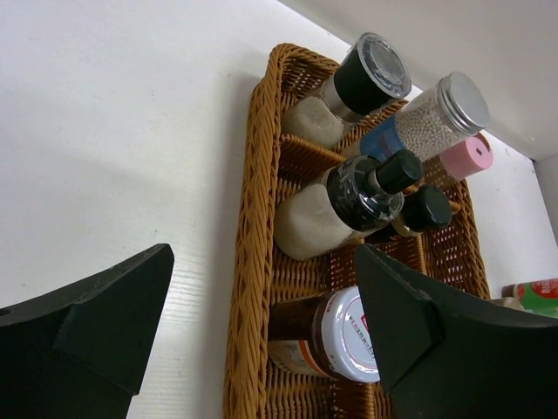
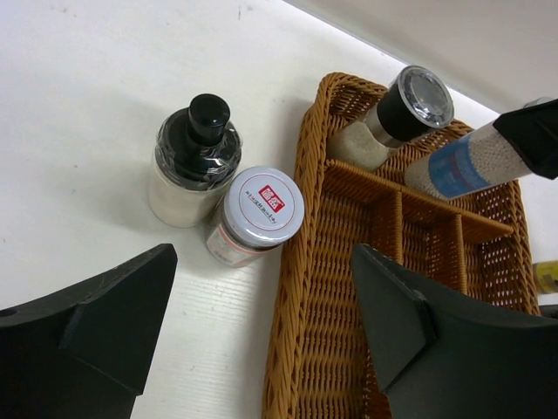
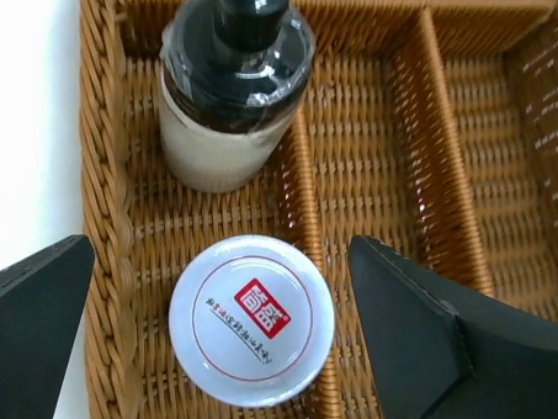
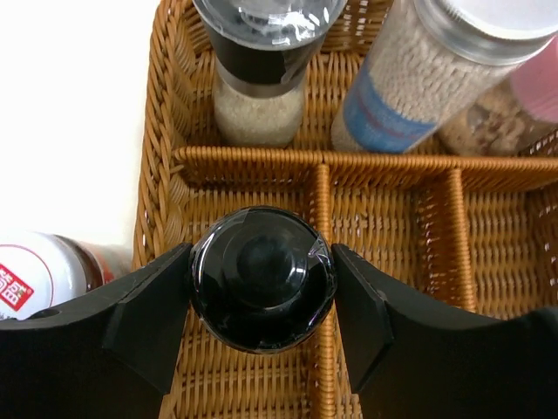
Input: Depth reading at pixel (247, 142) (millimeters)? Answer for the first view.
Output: 352
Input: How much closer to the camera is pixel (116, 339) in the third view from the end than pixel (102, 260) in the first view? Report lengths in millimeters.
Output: 156
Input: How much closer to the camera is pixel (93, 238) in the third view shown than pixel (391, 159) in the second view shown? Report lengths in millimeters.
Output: 231
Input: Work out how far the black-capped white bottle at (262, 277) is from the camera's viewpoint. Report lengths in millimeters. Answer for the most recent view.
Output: 117
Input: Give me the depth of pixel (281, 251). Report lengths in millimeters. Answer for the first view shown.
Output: 326
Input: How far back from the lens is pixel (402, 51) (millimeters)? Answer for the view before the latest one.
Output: 301
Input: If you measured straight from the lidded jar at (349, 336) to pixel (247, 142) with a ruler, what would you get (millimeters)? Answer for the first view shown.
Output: 218
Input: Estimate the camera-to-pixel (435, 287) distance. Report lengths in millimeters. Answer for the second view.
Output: 92
